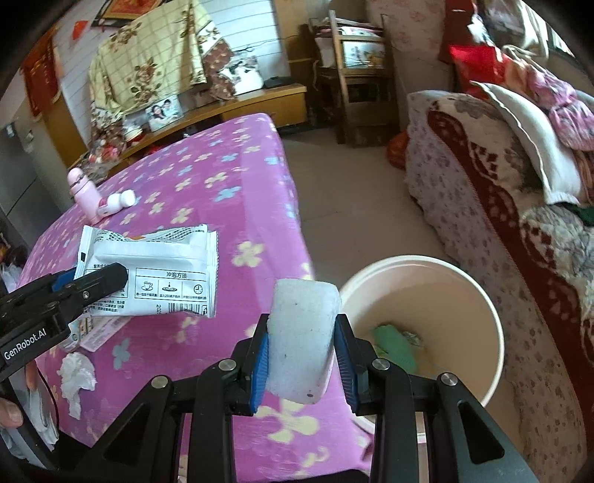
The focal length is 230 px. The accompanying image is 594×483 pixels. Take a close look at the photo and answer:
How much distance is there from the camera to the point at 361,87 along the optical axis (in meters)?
1.08

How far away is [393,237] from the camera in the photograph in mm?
812

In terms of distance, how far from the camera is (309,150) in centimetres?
132.3

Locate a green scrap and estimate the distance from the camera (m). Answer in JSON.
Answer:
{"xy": [395, 347], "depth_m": 0.425}

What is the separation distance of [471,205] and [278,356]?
64.4 centimetres

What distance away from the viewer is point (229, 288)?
235 mm

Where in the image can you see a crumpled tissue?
[76,375]

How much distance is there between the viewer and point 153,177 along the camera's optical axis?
0.49 meters

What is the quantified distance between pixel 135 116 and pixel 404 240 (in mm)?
1879

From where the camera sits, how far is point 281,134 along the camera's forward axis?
4.994 ft

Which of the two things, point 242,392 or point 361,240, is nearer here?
point 242,392

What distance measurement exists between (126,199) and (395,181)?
1.09 meters

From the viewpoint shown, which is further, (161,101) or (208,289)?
(161,101)

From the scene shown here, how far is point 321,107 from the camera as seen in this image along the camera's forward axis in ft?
4.58

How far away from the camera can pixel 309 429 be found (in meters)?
0.14

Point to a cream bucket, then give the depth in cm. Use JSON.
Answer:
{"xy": [464, 316], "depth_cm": 29.9}

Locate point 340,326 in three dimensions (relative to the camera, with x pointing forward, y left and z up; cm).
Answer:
(9.8, -1.8, -2.8)

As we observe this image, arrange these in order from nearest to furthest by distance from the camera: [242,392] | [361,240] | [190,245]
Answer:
[242,392] < [190,245] < [361,240]

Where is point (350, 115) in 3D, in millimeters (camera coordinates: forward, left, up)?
(1091, -291, 848)

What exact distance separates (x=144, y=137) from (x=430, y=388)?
1.81m
